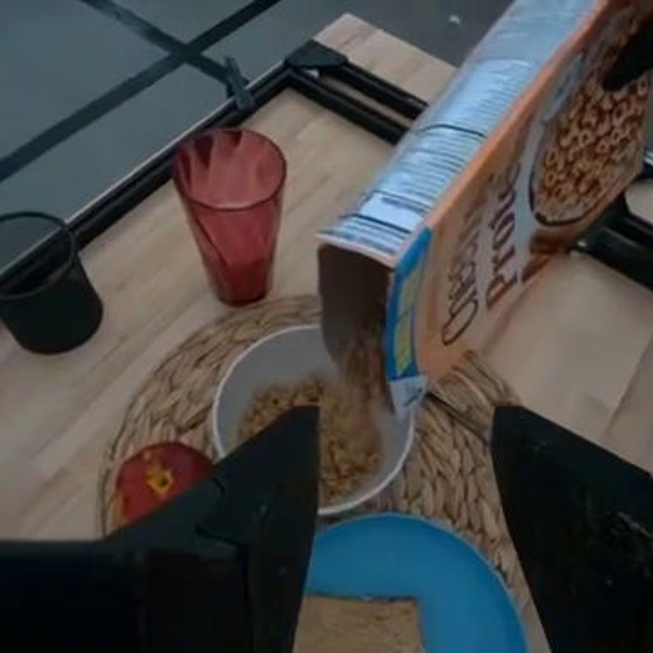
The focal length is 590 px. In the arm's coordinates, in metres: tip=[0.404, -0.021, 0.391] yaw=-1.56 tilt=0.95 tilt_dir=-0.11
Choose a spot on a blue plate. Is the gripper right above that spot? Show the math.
Blue plate: pixel (387, 555)
Going straight down, the gripper lands: below the picture
Gap right in the picture ≈ 0.070 m
Gap up in the picture ≈ 0.067 m
Picture right, in the arm's axes = (cos(yaw), sin(yaw)) = (cos(-1.56), sin(-1.56)) = (0.011, -1.000)
Picture up, in the arm's axes = (-sin(yaw), cos(yaw)) = (1.000, 0.011)
Move = gap right × picture right + gap up × picture up = 0.070 × (0.011, -1.000) + 0.067 × (1.000, 0.011) = (0.068, -0.069) m
Goal = tip + move = (0.404, -0.021) + (0.068, -0.069) = (0.472, -0.090) m
Length of the move = √(0.068² + (-0.069)²) = 0.097 m
Lined up (within 0.02 m)? 0.097 ≥ 0.02, so no
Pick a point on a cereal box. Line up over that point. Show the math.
Cereal box: pixel (516, 160)
Going straight down, the gripper lands: below the picture
Gap right in the picture ≈ 0.089 m
Gap up in the picture ≈ 0.208 m
Picture right, in the arm's axes = (cos(yaw), sin(yaw)) = (cos(-1.56), sin(-1.56)) = (0.011, -1.000)
Picture up, in the arm's axes = (-sin(yaw), cos(yaw)) = (1.000, 0.011)
Move = gap right × picture right + gap up × picture up = 0.089 × (0.011, -1.000) + 0.208 × (1.000, 0.011) = (0.209, -0.087) m
Goal = tip + move = (0.404, -0.021) + (0.209, -0.087) = (0.613, -0.108) m
Length of the move = √(0.209² + (-0.087)²) = 0.226 m
Lined up before the move (within 0.02 m)? 0.226 ≥ 0.02, so no
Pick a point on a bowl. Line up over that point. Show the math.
Bowl: pixel (287, 356)
Going straight down, the gripper lands: below the picture
Gap right in the picture ≈ -0.021 m
Gap up in the picture ≈ 0.212 m
Picture right, in the arm's axes = (cos(yaw), sin(yaw)) = (cos(-1.56), sin(-1.56)) = (0.011, -1.000)
Picture up, in the arm's axes = (-sin(yaw), cos(yaw)) = (1.000, 0.011)
Move = gap right × picture right + gap up × picture up = -0.021 × (0.011, -1.000) + 0.212 × (1.000, 0.011) = (0.212, 0.023) m
Goal = tip + move = (0.404, -0.021) + (0.212, 0.023) = (0.616, 0.002) m
Length of the move = √(0.212² + 0.023²) = 0.213 m
Lined up before the move (within 0.02 m)? 0.213 ≥ 0.02, so no
